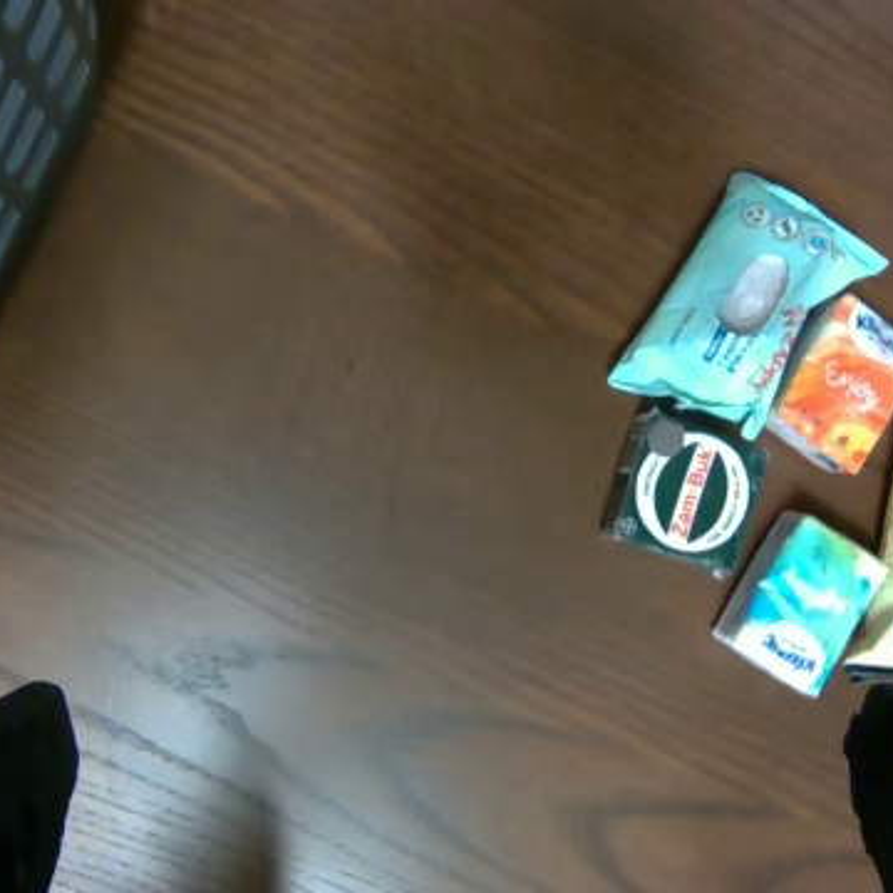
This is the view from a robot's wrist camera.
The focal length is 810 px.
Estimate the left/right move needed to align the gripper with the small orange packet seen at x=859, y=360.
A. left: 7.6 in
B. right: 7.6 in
B
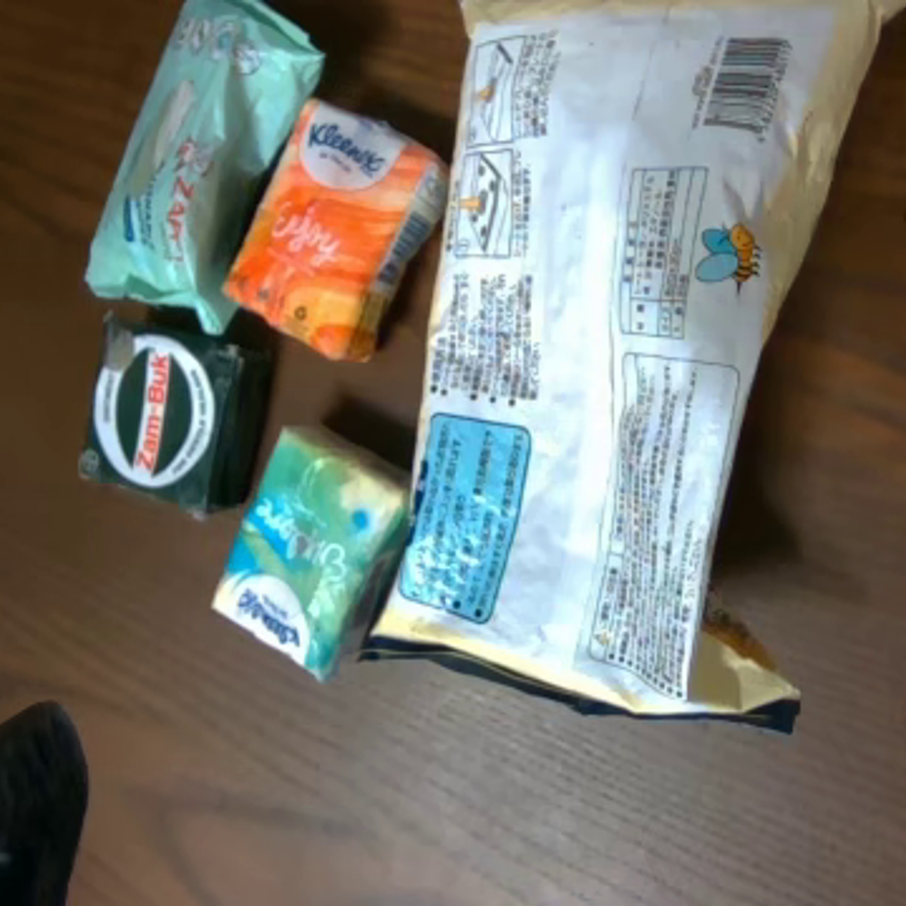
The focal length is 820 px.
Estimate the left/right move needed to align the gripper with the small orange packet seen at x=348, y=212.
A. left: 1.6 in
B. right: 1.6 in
A
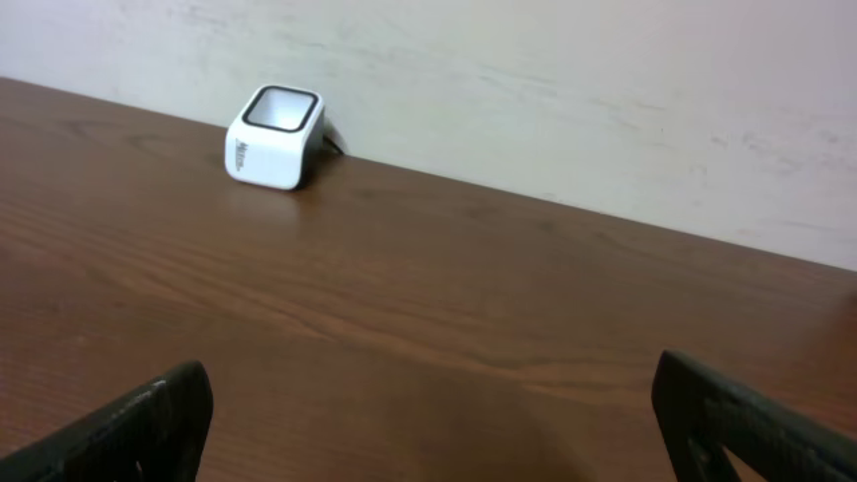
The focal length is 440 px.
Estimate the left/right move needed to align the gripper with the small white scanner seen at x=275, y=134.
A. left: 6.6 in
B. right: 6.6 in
A
